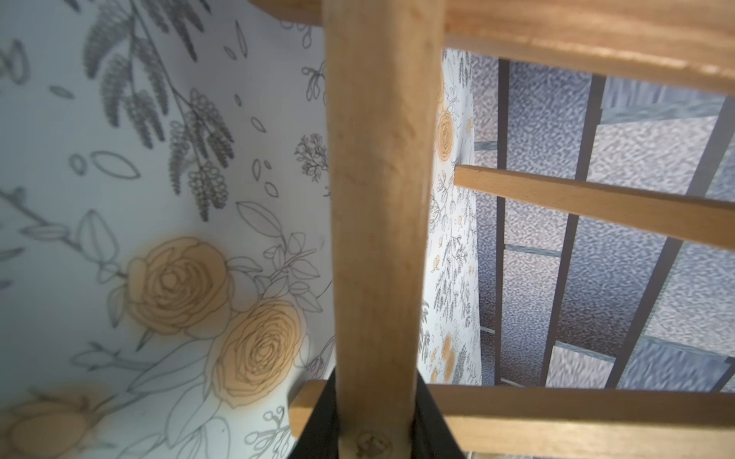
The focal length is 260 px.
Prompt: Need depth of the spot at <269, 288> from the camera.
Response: The spot at <269, 288> sits 0.103 m from the camera.

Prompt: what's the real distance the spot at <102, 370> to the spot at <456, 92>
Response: A string stretched from the spot at <102, 370> to the spot at <456, 92> would measure 0.273 m.

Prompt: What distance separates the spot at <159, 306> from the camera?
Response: The picture puts the spot at <159, 306> at a depth of 0.074 m.

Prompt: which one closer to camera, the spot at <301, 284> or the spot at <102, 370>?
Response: In the depth comparison of the spot at <301, 284> and the spot at <102, 370>, the closer one is the spot at <102, 370>.

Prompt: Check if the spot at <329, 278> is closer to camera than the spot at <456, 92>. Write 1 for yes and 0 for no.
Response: 1

